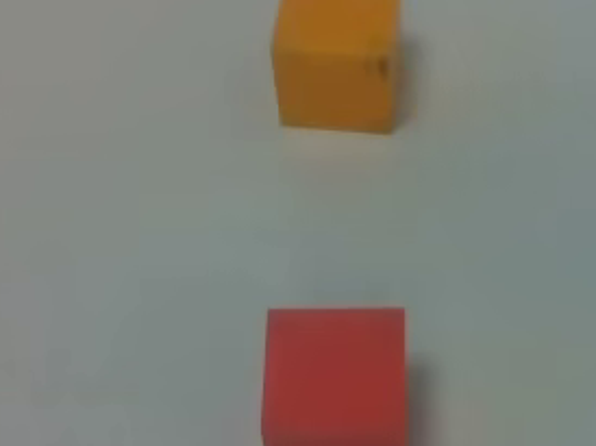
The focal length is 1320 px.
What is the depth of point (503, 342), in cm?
42.5
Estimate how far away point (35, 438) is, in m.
0.40
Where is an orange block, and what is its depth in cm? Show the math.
Location: (338, 51)
Edges: (272, 45), (400, 53)
Span in the image = √((400 - 272)² + (53 - 45)²) = 128 px
True span ≈ 4.3 cm
Depth = focal length × true span / span in the image = 1320 × 4.3 / 128 = 44.3 cm
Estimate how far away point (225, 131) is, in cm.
47.8
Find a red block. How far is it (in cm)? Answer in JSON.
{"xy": [333, 401], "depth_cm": 36.7}
